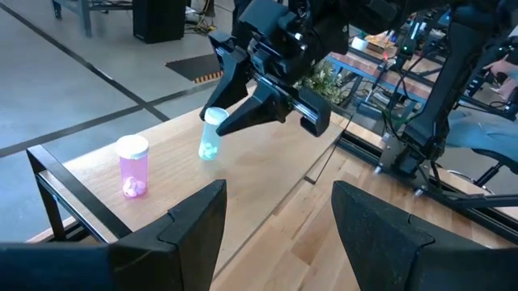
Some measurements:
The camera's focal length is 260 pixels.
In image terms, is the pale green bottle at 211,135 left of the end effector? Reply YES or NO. YES.
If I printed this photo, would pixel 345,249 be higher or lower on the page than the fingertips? Lower.
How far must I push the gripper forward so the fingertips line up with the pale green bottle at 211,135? 0.191 m.
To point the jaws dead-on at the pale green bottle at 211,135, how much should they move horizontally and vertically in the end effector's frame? Left: 0.067 m and down: 0.034 m.
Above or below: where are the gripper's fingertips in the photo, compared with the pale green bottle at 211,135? Below.
